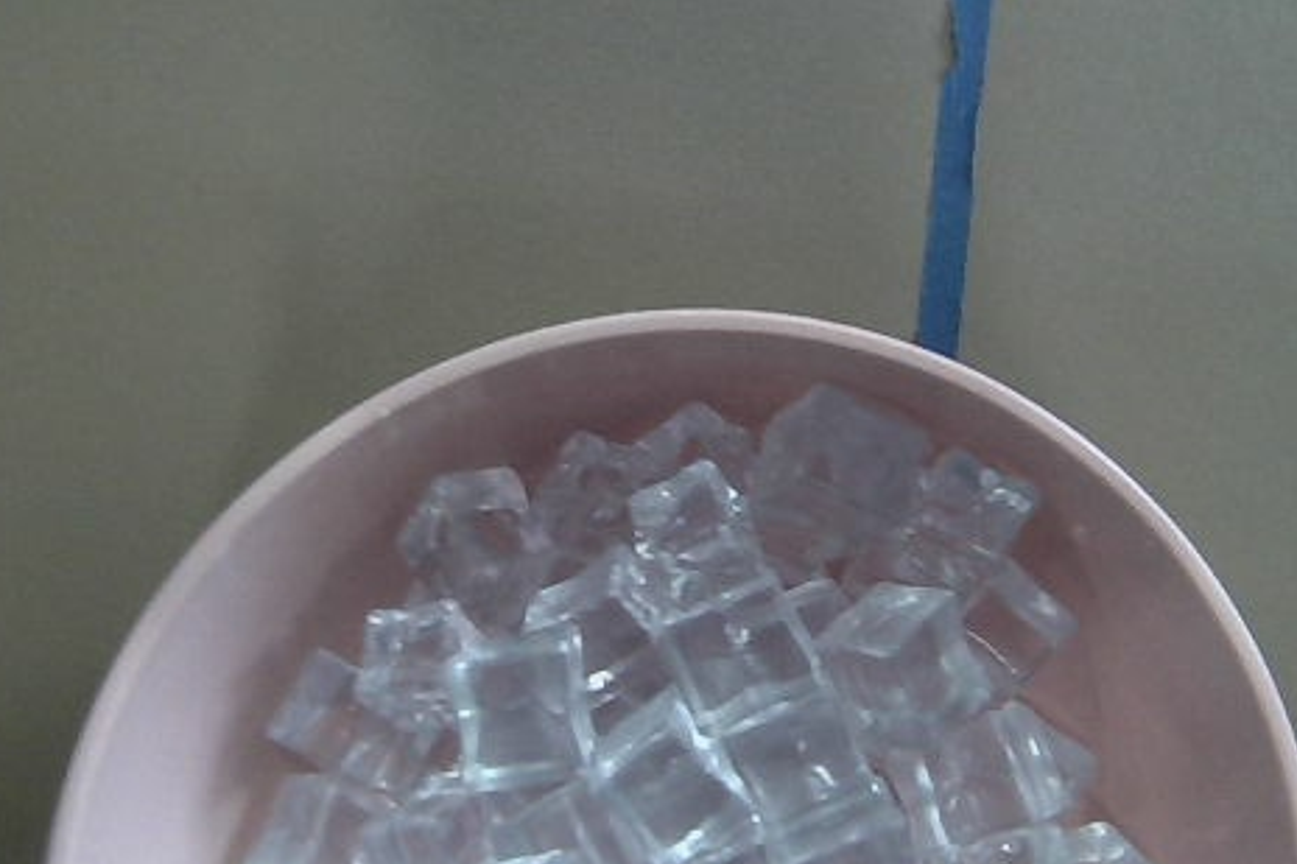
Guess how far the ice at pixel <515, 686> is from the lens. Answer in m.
0.232 m or so.
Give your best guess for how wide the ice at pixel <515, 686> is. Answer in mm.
Approximately 23 mm.
